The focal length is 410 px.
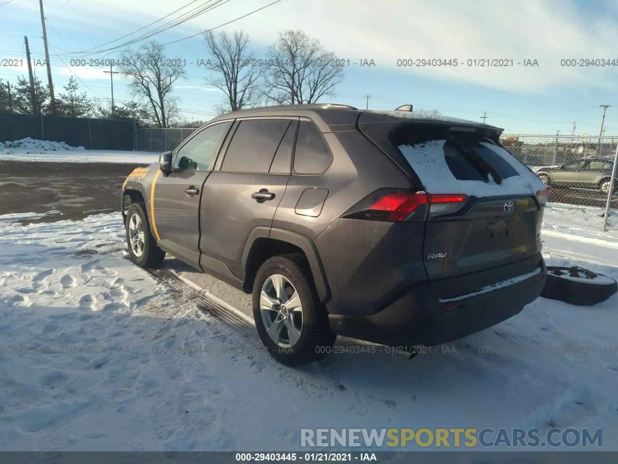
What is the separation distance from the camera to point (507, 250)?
2809 millimetres

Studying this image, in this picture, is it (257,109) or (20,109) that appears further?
(20,109)

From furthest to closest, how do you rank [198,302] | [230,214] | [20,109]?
1. [20,109]
2. [198,302]
3. [230,214]

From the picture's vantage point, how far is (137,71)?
55.3m

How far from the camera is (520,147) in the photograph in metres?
12.1

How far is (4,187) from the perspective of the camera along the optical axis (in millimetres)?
12055

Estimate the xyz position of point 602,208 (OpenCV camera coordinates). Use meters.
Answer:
(7.59, -0.60, 10.55)

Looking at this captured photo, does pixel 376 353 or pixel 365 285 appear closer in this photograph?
pixel 365 285

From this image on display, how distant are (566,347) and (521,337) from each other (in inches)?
13.3

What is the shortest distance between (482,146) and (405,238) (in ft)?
3.98

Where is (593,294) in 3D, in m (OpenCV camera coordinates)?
(2.95, 0.65, 4.23)

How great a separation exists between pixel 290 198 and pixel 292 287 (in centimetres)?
66

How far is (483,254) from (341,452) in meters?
1.49

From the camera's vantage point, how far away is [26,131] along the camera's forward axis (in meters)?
34.0

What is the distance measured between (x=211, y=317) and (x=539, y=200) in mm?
2969

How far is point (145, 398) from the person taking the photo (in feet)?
8.69

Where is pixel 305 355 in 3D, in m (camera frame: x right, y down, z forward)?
(-0.02, 0.88, 2.90)

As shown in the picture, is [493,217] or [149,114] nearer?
[493,217]

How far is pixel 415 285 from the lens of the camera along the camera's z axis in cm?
238

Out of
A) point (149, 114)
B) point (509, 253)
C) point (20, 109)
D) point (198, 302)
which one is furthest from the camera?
point (149, 114)

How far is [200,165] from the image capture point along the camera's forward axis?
419 centimetres

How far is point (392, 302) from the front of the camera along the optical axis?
243 cm

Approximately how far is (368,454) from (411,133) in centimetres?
194
